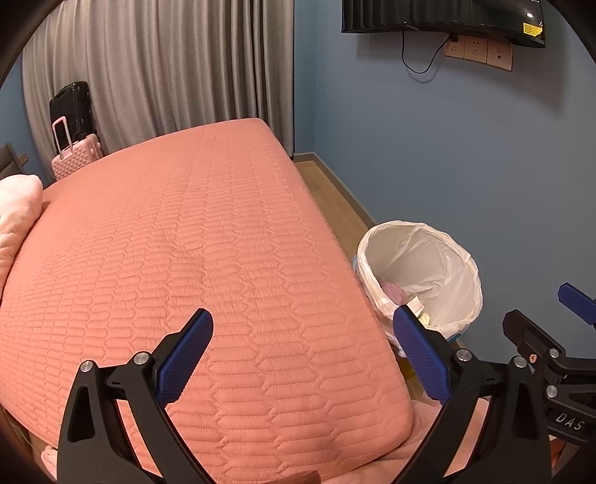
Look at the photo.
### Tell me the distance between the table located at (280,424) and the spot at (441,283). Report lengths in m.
I'd need a view that shows the table, and this one doesn't.

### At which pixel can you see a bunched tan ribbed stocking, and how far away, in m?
This image doesn't seem to have a bunched tan ribbed stocking in it.

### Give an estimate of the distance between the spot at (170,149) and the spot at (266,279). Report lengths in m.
Estimated: 0.820 metres.

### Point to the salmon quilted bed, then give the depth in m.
(209,238), 0.406 metres

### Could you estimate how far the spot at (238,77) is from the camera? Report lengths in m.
Looks like 1.192 metres.

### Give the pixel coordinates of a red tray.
I'd need a view that shows the red tray, and this one doesn't.

